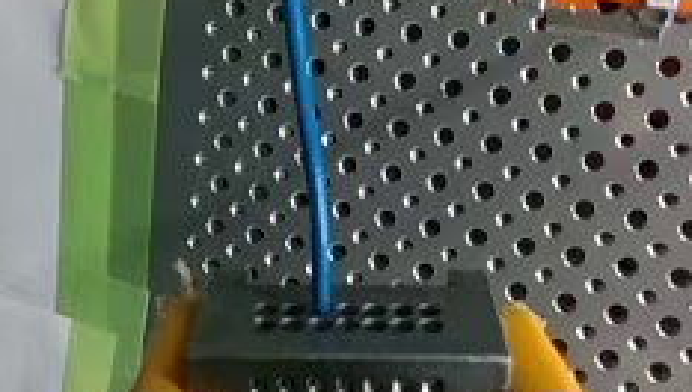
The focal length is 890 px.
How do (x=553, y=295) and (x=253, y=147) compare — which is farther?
(x=253, y=147)

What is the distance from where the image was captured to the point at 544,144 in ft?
1.180

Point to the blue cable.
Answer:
[307, 161]

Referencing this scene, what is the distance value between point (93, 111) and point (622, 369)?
26.4 centimetres

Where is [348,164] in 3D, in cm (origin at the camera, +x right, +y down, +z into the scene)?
(0.1, -1.4, 39.2)

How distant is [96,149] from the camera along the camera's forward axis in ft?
1.402

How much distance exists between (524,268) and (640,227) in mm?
49

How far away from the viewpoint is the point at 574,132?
359 millimetres

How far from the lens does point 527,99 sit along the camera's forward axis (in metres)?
0.359

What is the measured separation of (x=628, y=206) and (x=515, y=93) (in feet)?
0.206

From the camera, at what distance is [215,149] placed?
0.407m

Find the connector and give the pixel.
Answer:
[343, 334]

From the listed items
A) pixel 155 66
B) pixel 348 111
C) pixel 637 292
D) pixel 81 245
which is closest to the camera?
pixel 637 292

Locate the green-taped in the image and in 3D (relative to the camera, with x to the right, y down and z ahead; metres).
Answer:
(102,117), at (-0.115, -0.037, 0.423)

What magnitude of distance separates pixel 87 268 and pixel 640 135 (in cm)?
26.6

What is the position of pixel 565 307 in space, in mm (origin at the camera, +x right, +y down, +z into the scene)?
(92, 46, 373)

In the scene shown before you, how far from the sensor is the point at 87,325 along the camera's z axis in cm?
44.9

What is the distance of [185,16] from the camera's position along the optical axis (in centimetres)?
39.9

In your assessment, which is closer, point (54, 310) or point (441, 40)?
point (441, 40)

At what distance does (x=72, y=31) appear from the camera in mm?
420
